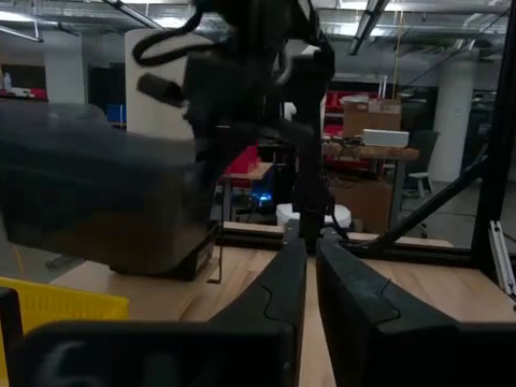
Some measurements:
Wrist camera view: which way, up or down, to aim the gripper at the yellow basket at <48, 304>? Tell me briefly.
Down.
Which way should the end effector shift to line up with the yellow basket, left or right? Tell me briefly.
Left, no doubt.
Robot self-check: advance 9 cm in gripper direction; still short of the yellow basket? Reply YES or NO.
YES
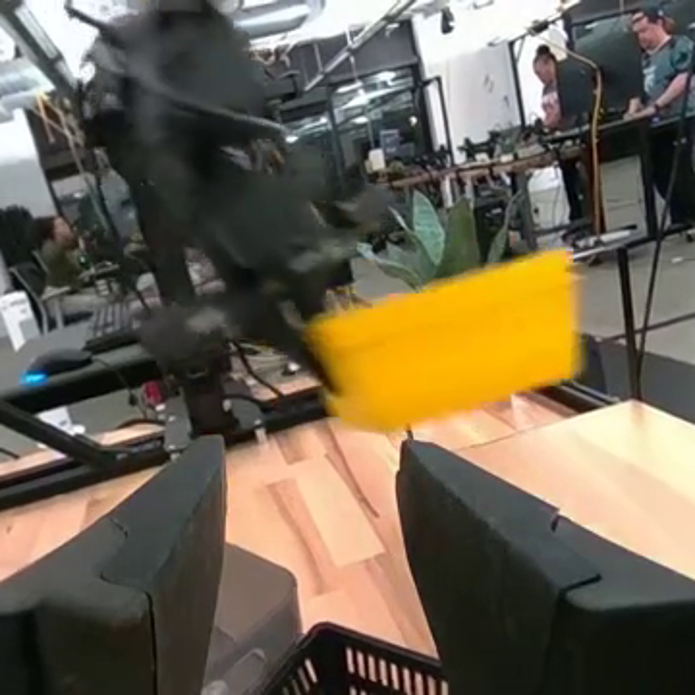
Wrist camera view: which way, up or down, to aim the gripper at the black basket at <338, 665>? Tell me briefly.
Down.
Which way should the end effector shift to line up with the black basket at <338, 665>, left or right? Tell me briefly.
Right, no doubt.
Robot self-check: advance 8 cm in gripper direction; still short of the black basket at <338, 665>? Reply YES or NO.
YES
